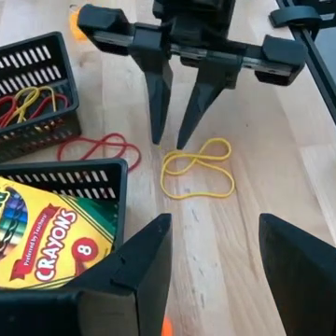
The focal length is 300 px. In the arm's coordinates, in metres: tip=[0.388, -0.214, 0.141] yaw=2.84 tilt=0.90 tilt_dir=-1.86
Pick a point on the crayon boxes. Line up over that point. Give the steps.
Crayon boxes: at (6, 237)
Going straight down, the gripper lands at: (202, 292)
Offset right in the image ~ -0.130 m
Offset up in the image ~ 0.024 m
Image right, in the arm's axes = (cos(yaw), sin(yaw)) = (cos(2.84), sin(2.84)) = (-0.955, 0.297)
Image up, in the arm's axes = (-sin(yaw), cos(yaw)) = (-0.297, -0.955)
Move = offset right * image right + offset up * image up = -0.130 * (-0.955, 0.297) + 0.024 * (-0.297, -0.955) = (0.117, -0.062) m
New position = tip + move = (0.388, -0.214) + (0.117, -0.062) = (0.505, -0.276) m
Length of the move = sqrt(0.117**2 + (-0.062)**2) = 0.132 m
Lined up already (within 0.02 m)? 0.132 >= 0.02, so no
